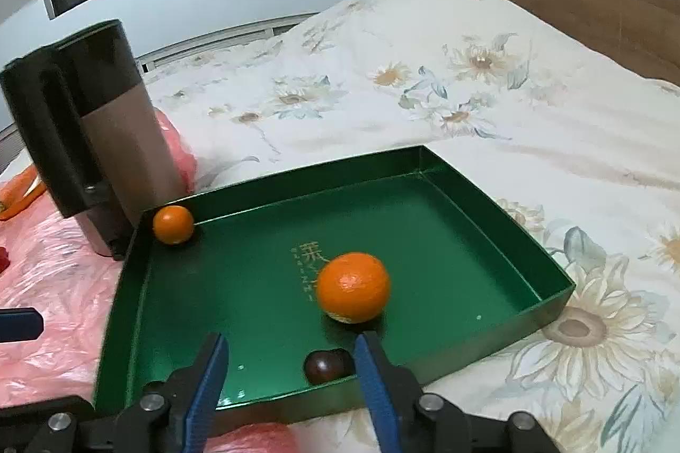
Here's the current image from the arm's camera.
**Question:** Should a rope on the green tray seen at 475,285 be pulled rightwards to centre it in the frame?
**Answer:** no

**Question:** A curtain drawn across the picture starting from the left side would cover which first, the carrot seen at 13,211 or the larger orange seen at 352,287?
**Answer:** the carrot

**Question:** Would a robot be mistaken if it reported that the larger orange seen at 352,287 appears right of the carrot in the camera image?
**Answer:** no

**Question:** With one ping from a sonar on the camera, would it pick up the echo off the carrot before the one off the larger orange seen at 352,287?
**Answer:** no

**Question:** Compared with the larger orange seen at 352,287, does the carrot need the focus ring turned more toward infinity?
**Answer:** yes

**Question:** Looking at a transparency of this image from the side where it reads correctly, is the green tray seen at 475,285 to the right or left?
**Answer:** right

